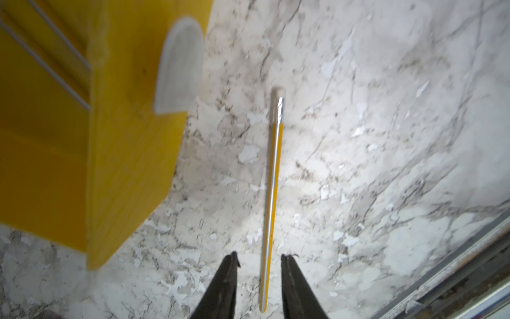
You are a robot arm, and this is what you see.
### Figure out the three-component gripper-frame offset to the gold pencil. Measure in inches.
0.6 inches to the right, 2.9 inches up and 2.3 inches forward

